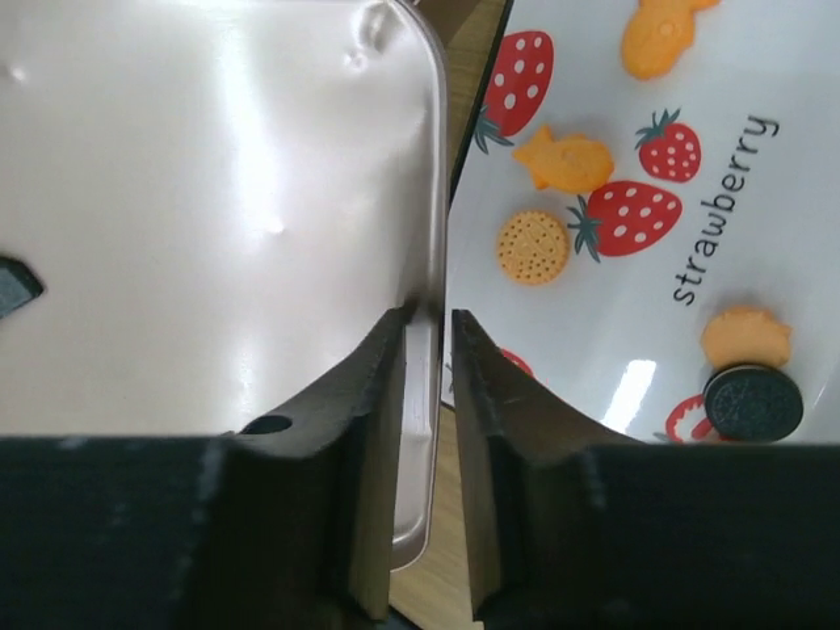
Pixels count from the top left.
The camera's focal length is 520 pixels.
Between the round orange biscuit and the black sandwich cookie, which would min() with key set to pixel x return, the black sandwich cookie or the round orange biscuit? the round orange biscuit
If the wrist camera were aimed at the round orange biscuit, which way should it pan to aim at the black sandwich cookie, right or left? right
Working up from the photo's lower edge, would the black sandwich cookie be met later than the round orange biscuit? no
